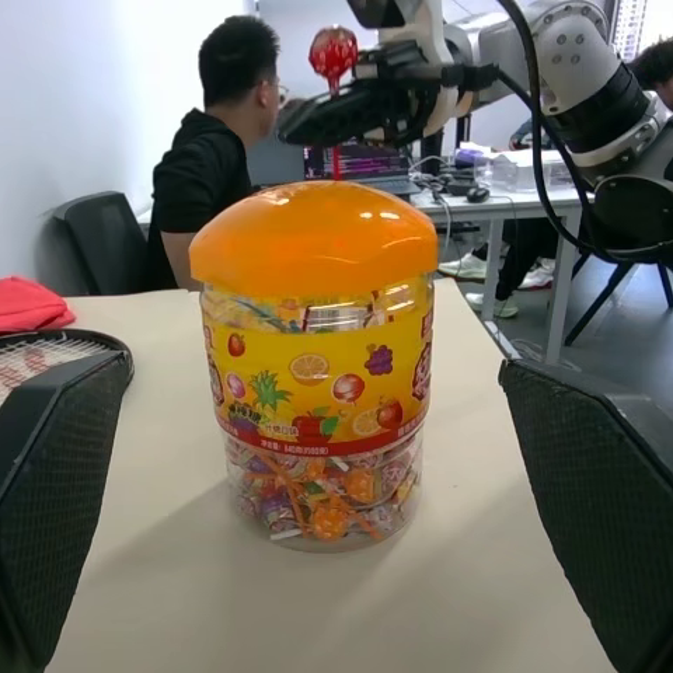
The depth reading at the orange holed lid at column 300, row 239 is 10 inches.
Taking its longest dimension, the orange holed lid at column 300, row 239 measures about 5 inches.
